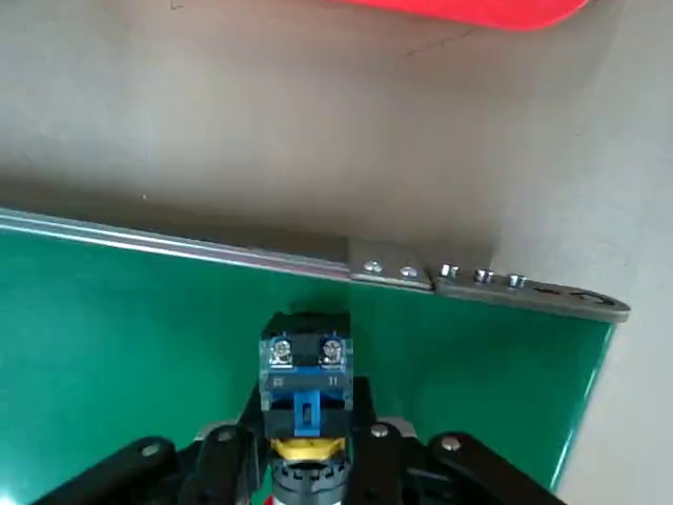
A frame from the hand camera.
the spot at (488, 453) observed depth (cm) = 9.9
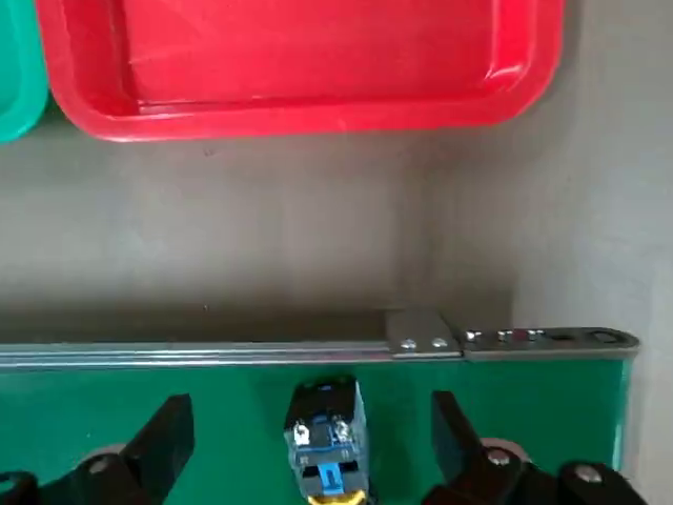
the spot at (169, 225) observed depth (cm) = 25.7
